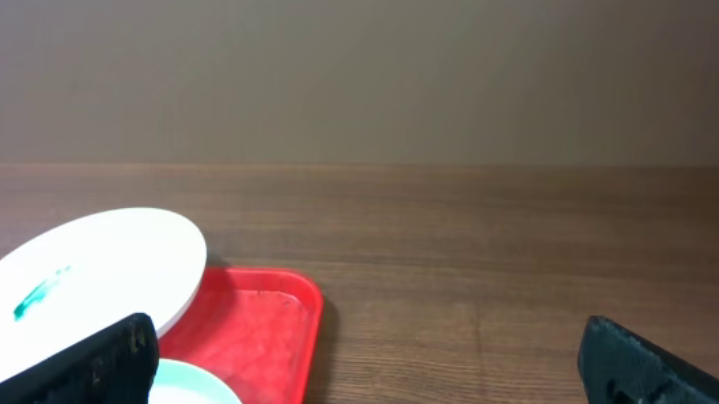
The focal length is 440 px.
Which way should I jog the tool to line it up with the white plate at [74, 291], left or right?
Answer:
The side of the gripper that the white plate at [74, 291] is on is the left.
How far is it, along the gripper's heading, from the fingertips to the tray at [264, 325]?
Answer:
The gripper's remaining advance to be level with the tray at [264, 325] is 19.5 centimeters.
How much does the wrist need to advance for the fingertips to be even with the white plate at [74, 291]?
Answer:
Along the tool axis, the white plate at [74, 291] sits beyond the tool tip by 22.6 centimeters.
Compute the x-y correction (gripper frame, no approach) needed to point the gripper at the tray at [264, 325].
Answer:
Aligning the claw with the tray at [264, 325] in the tool frame takes 8.4 centimeters to the left and 18.3 centimeters down.
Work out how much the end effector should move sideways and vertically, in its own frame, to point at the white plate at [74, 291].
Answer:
Aligning the claw with the white plate at [74, 291] in the tool frame takes 25.5 centimeters to the left and 17.7 centimeters down.
